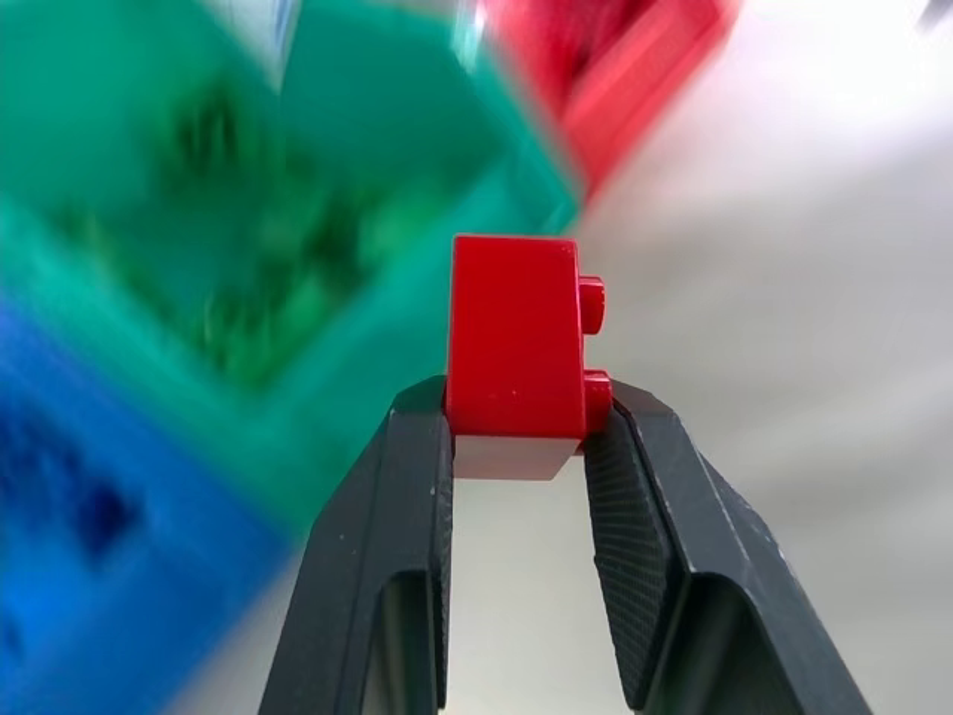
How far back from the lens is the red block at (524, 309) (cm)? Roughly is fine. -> 9 cm, roughly.
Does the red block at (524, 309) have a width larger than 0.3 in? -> Yep.
